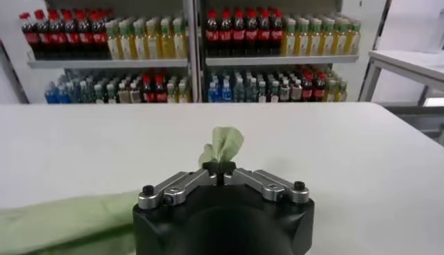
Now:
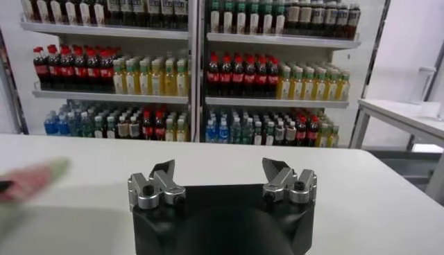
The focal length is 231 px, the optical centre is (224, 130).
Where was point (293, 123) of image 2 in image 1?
[299, 81]
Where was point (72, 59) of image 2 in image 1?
[62, 25]
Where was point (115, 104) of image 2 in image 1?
[114, 72]
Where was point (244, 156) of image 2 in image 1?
[246, 115]
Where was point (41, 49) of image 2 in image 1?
[28, 15]
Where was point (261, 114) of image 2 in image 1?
[265, 74]
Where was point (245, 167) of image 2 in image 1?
[247, 126]
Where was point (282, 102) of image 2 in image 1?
[286, 59]
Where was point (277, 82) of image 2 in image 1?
[281, 37]
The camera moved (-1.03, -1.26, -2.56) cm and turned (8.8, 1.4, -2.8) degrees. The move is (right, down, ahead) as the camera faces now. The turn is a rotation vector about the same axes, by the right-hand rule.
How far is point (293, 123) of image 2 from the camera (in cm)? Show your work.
Same point in image 1: (299, 81)
Lens distortion: small
Corrected for the turn = (299, 81) rotated by (-8.8, -1.4, 2.8) degrees = (293, 121)
Disparity in y = 121 − 123 = -2 px, too small to triangulate
Depth ≈ 143.8 cm
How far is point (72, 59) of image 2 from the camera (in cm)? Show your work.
Same point in image 1: (62, 25)
Lens distortion: small
Corrected for the turn = (62, 25) rotated by (-8.8, -1.4, 2.8) degrees = (67, 57)
Disparity in x = 67 − 72 = -5 px, too small to triangulate
Depth ≈ 128.1 cm
